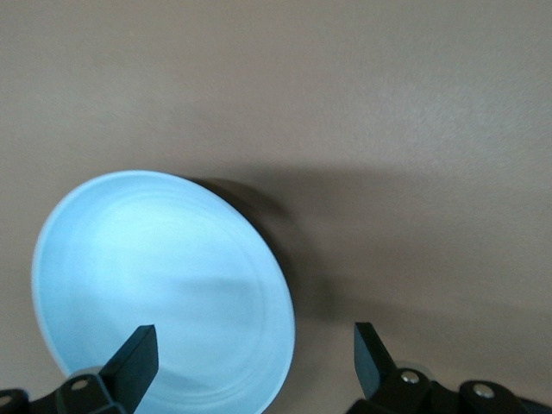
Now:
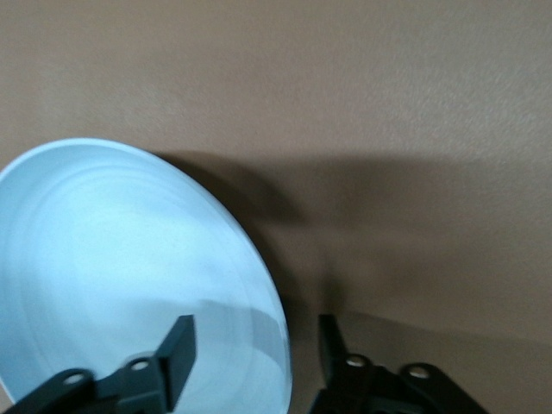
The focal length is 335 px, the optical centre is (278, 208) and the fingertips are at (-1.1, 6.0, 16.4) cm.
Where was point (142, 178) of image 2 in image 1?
[181, 198]
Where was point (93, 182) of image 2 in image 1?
[141, 201]
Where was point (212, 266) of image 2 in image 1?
[231, 258]
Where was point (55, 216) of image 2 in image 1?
[105, 225]
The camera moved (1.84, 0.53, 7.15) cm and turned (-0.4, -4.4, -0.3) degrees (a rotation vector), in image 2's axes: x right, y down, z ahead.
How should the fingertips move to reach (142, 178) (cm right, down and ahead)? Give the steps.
In image 1: (181, 198)
Lens distortion: small
Corrected for the turn = (181, 198) rotated by (0.4, 4.4, 0.3) degrees = (208, 195)
Parallax in x = 208 − 142 = 66 px
Pixels from centre = 208 − 278 = -70 px
Depth = (focal length × move right − pixels from centre × move ahead) / parallax = (335 × 1.84 − (-70) × 7.15) / 66 = (616.4 − (-500.5)) / 66 = 1116.9 / 66 = 16.9 cm
Right of the camera = (x − centre x) × depth / focal length = (142 − 278) × 16.9 / 335 = -6.9 cm
Down from the camera = (y − centre y) × depth / focal length = (178 − 208) × 16.9 / 335 = -1.5 cm
From the fingertips = (right, down, depth) − fingertips = (-6.9, -1.5, 16.9) − (-1.1, 6.0, 16.4) = (-5.8, -7.5, 0.5) cm
Between the fingers? no
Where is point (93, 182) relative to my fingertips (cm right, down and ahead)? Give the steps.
In image 1: (141, 201)
Lens distortion: small
Corrected for the turn = (141, 201) rotated by (0.4, 4.4, 0.3) degrees = (170, 198)
Parallax in x = 170 − 93 = 77 px
Pixels from centre = 170 − 278 = -108 px
Depth = (focal length × move right − pixels from centre × move ahead) / parallax = (335 × 1.84 − (-108) × 7.15) / 77 = (616.4 − (-772.2)) / 77 = 1388.6 / 77 = 18.0 cm
Right of the camera = (x − centre x) × depth / focal length = (93 − 278) × 18.0 / 335 = -9.9 cm
Down from the camera = (y − centre y) × depth / focal length = (182 − 208) × 18.0 / 335 = -1.4 cm
From the fingertips = (right, down, depth) − fingertips = (-9.9, -1.4, 18.0) − (-1.1, 6.0, 16.4) = (-8.8, -7.4, 1.6) cm
Between the fingers? no
